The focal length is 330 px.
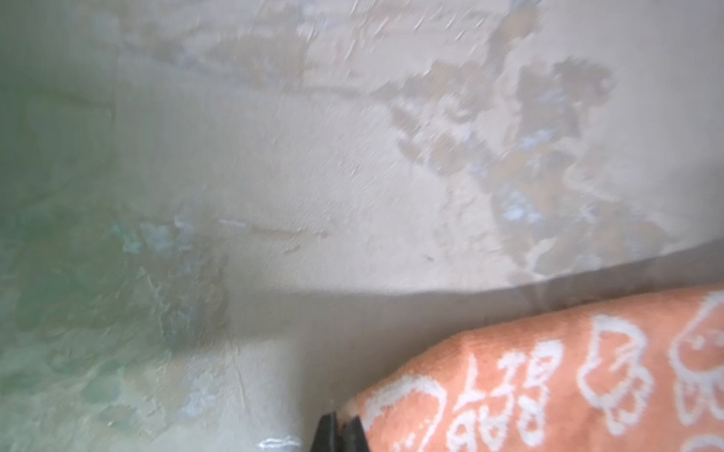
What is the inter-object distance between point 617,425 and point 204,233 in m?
0.21

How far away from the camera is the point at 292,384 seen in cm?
13.6

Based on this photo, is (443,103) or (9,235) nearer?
(9,235)

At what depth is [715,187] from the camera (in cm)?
20.0

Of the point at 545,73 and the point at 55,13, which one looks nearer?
the point at 55,13

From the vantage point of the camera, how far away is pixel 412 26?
15.2 cm

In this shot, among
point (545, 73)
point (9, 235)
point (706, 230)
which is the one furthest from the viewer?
point (706, 230)

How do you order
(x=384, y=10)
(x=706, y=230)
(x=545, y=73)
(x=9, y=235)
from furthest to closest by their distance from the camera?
1. (x=706, y=230)
2. (x=545, y=73)
3. (x=384, y=10)
4. (x=9, y=235)

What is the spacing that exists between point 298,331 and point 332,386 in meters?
0.03

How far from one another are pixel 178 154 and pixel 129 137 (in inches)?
0.74

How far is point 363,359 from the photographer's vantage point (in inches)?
5.67

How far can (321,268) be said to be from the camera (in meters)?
0.14

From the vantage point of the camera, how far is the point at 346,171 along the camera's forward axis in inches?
5.62

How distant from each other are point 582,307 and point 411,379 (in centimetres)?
9.2

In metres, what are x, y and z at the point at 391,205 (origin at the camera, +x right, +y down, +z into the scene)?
(0.012, -0.009, 0.148)

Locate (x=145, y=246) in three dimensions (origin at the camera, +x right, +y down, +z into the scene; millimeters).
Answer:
(-84, 7, 122)

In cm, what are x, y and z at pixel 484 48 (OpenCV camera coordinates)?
(5.9, -8.2, 16.2)

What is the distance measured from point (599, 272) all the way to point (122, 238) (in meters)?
0.22

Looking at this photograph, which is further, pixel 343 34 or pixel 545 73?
pixel 545 73

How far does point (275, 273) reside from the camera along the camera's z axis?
0.13 m

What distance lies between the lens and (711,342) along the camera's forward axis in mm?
181

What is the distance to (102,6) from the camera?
0.387 ft

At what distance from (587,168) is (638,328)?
7.5cm
